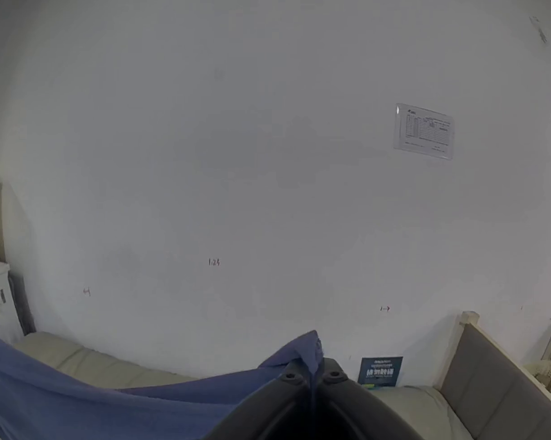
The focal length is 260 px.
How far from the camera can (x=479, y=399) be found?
0.484 m

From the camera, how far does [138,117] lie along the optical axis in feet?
2.755

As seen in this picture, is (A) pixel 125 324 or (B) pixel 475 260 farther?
(A) pixel 125 324

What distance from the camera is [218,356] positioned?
895 millimetres

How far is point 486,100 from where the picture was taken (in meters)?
0.688

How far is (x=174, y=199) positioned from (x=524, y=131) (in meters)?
1.398

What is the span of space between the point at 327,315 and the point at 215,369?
515 millimetres

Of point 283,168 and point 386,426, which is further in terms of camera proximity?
point 283,168

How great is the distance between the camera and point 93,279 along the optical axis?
3.051 feet

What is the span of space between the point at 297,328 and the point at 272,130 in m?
0.682

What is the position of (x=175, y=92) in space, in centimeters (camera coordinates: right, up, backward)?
(-36.7, 45.9, -81.5)

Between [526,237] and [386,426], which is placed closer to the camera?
[386,426]

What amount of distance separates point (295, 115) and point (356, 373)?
980mm

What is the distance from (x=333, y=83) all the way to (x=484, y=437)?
1.237 metres

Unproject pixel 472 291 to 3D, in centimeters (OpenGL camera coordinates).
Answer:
(76.3, -26.0, -76.4)

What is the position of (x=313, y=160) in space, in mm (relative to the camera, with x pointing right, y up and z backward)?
(115, 190, -793)

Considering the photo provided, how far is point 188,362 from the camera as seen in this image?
913mm

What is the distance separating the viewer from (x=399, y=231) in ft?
2.572

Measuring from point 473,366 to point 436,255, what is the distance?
0.425 metres

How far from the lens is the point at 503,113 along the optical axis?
2.233ft

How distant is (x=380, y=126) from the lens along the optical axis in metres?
0.757
